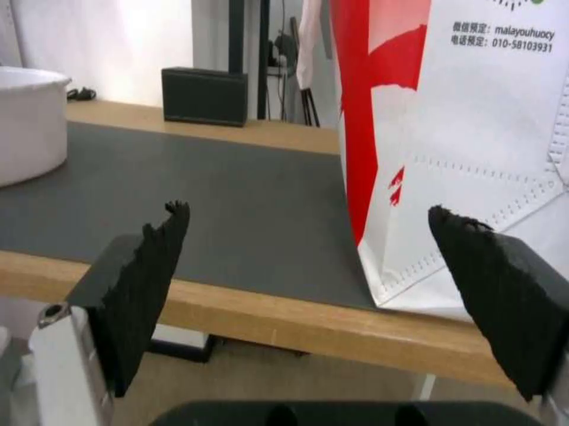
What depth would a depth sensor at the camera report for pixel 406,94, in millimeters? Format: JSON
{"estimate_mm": 197}
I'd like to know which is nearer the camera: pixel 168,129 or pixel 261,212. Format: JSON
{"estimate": "pixel 261,212"}
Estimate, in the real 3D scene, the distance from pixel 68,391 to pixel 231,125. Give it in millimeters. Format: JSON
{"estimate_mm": 722}
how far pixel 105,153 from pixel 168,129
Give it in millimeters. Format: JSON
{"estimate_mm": 177}
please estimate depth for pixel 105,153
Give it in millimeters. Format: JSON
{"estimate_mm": 515}
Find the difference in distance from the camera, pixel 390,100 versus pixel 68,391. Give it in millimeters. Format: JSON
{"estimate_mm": 142}
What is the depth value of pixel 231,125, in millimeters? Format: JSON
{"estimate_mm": 749}
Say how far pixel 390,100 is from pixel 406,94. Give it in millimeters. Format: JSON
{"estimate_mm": 11}
